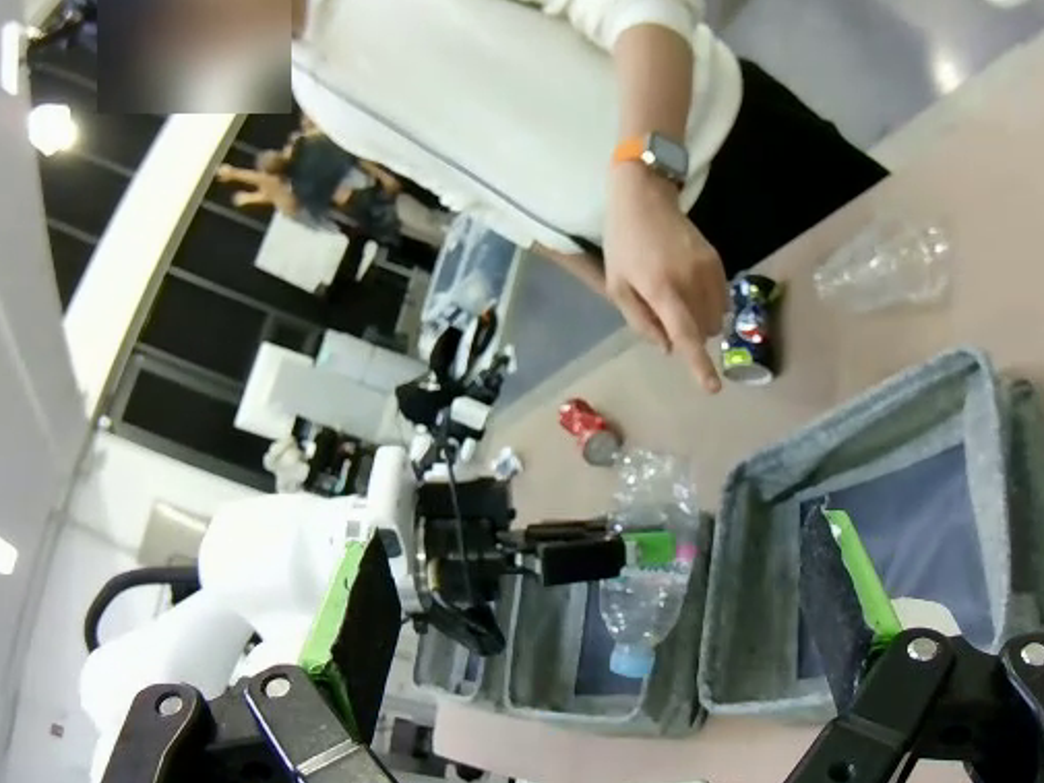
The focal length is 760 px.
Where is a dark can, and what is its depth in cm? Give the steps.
Position in the image: (747, 333)
Opposite edges: (749, 383), (752, 274)
Size in the image = sqrt((752 - 749)^2 + (383 - 274)^2) = 109 px
Real size: about 11.4 cm
Depth = focal length * real size / size in the image = 760 * 11.4 / 109 = 79.5 cm
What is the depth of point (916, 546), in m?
0.51
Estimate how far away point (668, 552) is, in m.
0.53
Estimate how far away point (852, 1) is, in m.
2.46
